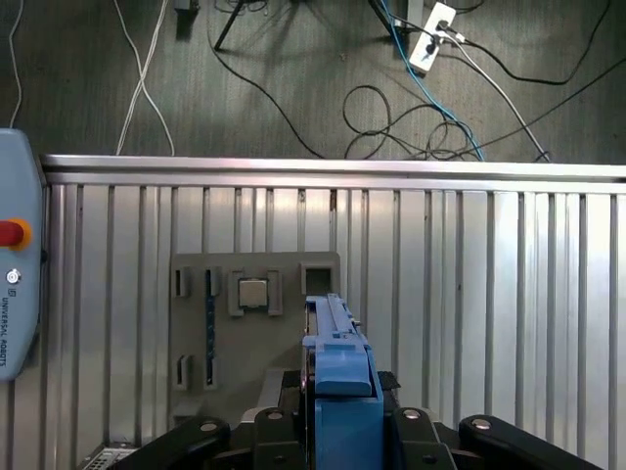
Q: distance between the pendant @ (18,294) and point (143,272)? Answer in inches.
I get 5.4 inches.
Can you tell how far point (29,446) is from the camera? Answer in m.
0.479 meters from the camera.
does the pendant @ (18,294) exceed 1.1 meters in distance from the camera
No
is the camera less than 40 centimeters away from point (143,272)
No
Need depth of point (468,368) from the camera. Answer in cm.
Approximately 48.7 centimeters.
